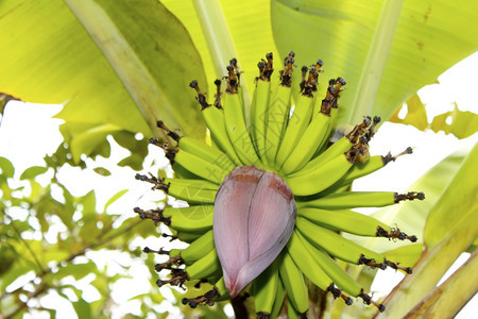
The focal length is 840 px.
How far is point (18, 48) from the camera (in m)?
1.631
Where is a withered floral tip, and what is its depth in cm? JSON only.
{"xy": [394, 234], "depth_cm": 117.7}
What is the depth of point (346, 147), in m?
1.205
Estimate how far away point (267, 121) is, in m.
1.240
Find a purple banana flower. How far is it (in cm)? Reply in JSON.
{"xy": [251, 223], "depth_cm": 108.2}
